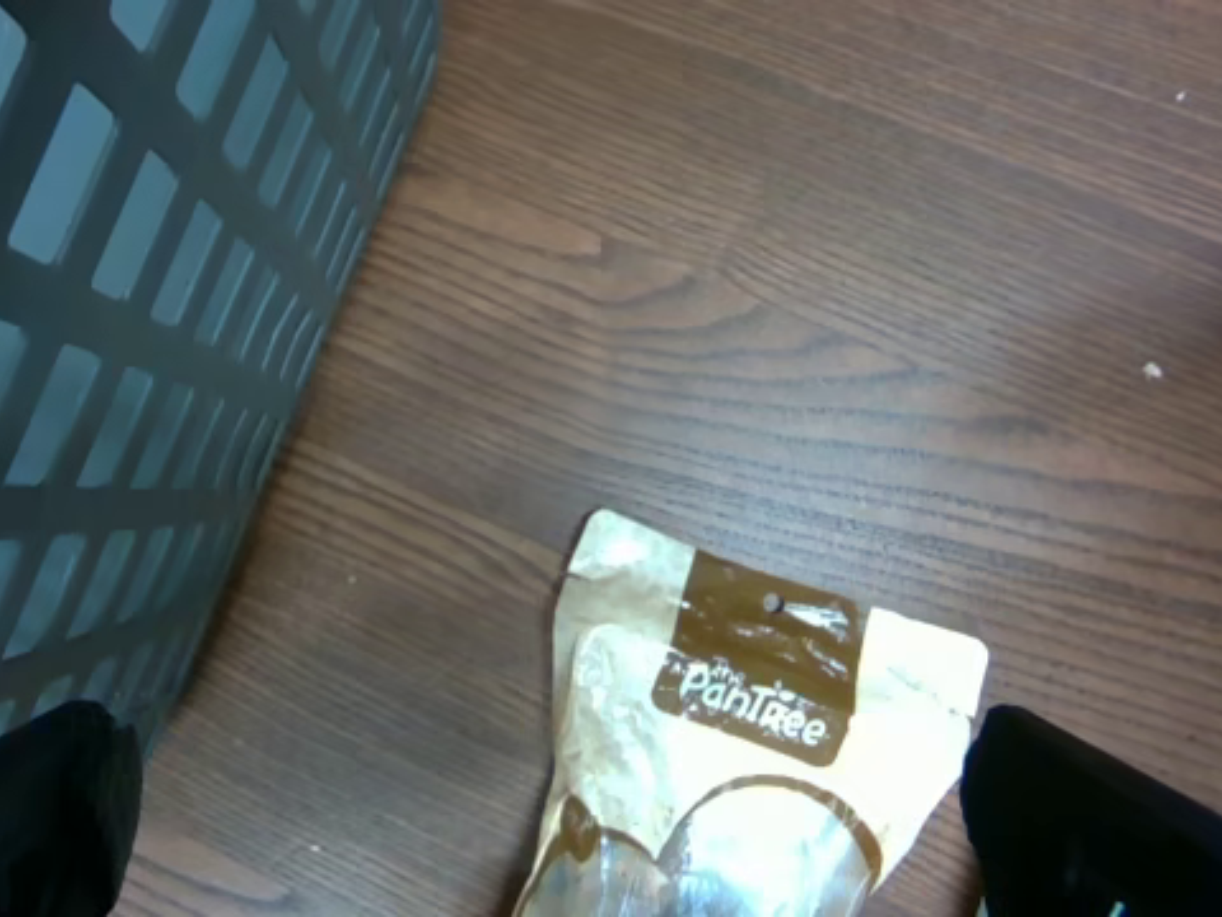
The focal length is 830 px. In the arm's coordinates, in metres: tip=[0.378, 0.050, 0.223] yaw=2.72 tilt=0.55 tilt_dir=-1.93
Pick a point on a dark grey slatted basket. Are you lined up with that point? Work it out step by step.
Dark grey slatted basket: at (47, 192)
Going straight down, the gripper lands at: (540, 604)
Gap right in the picture ≈ -0.072 m
Gap up in the picture ≈ 0.075 m
Picture right, in the arm's axes = (cos(yaw), sin(yaw)) = (cos(2.72), sin(2.72)) = (-0.912, 0.409)
Picture up, in the arm's axes = (-sin(yaw), cos(yaw)) = (-0.409, -0.912)
Move = gap right × picture right + gap up × picture up = -0.072 × (-0.912, 0.409) + 0.075 × (-0.409, -0.912) = (0.035, -0.098) m
Goal = tip + move = (0.378, 0.050) + (0.035, -0.098) = (0.413, -0.048) m
Distance to move = √(0.035² + (-0.098)²) = 0.104 m
Lined up (within 0.02 m)? 0.104 ≥ 0.02, so no
